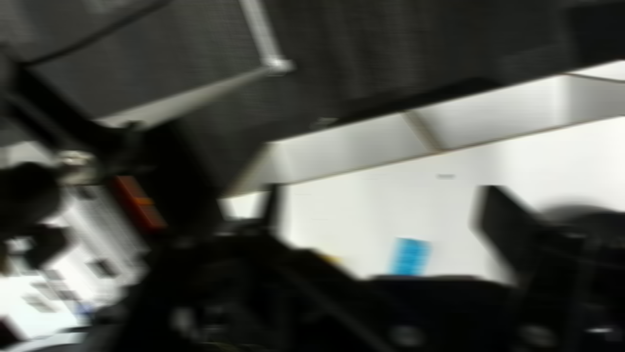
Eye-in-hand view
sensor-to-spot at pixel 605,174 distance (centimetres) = 44.7
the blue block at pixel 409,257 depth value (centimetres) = 49.3
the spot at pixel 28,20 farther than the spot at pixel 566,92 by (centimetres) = 69.5
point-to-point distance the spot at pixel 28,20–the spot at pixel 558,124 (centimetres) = 163.4
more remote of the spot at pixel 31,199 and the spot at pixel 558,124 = spot at pixel 558,124
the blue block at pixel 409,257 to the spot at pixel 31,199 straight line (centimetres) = 43.2
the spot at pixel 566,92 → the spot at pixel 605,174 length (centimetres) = 18.7
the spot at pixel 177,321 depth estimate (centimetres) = 7.8
